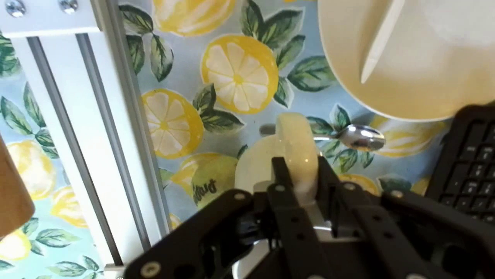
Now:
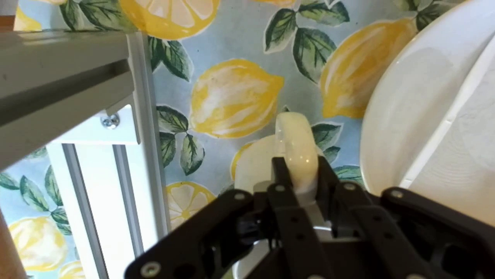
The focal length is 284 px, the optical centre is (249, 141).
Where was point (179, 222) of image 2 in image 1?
[159, 136]
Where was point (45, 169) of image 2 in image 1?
[23, 88]
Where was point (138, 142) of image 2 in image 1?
[100, 29]
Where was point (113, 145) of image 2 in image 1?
[77, 35]
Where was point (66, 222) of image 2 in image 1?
[51, 144]
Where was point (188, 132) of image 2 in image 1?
[154, 33]
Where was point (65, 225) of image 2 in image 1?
[50, 148]
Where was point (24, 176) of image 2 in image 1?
[3, 97]
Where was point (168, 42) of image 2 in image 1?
out of view
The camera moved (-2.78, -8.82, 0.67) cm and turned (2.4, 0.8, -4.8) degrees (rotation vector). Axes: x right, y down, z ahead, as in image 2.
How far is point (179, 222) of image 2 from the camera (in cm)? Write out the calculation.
Same point in image 1: (159, 136)
Lens distortion: small
With the camera's turn undone = (159, 136) rotated by (-2.4, -0.8, 4.8) degrees = (155, 140)
Shift in y = 140 - 222 = -82 px
Pixels from centre = 140 - 141 = -1 px
Depth = (focal length * move down - pixels from centre * move ahead) / shift = (284 * (-8.82) - (-1) * 0.67) / (-82) = (-2504.88 - (-0.67)) / (-82) = -2504.21 / (-82) = 30.5 cm
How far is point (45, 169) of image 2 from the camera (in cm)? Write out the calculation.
Same point in image 1: (23, 88)
Lens distortion: small
With the camera's turn undone = (23, 88) rotated by (-2.4, -0.8, 4.8) degrees = (23, 81)
Shift in y = 81 - 169 = -88 px
Pixels from centre = 81 - 141 = -60 px
Depth = (focal length * move down - pixels from centre * move ahead) / shift = (284 * (-8.82) - (-60) * 0.67) / (-88) = (-2504.88 - (-40.2)) / (-88) = -2464.68 / (-88) = 28.0 cm
